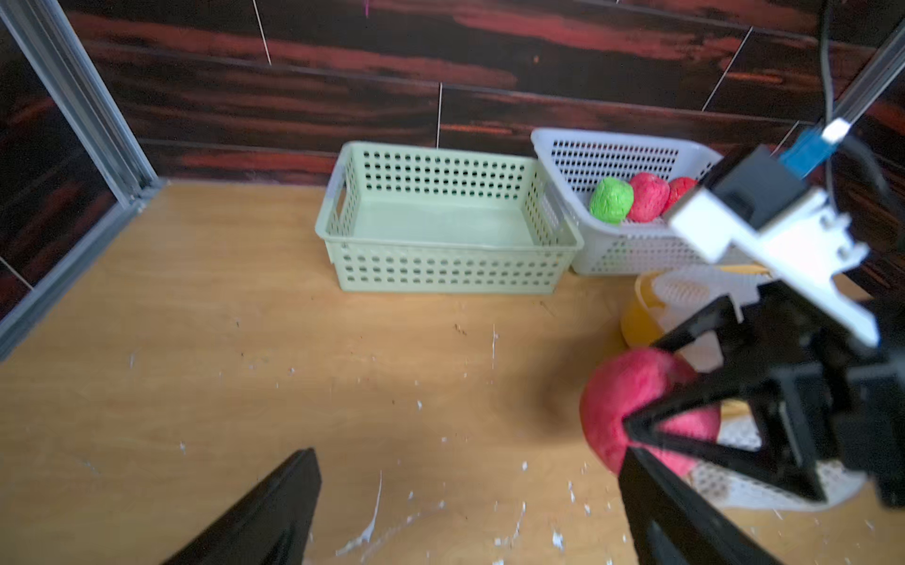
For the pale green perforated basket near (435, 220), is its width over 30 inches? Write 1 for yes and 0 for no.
0
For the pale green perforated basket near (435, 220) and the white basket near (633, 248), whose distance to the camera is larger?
I think the pale green perforated basket.
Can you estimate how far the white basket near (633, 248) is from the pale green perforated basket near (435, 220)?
It's about 271 millimetres.
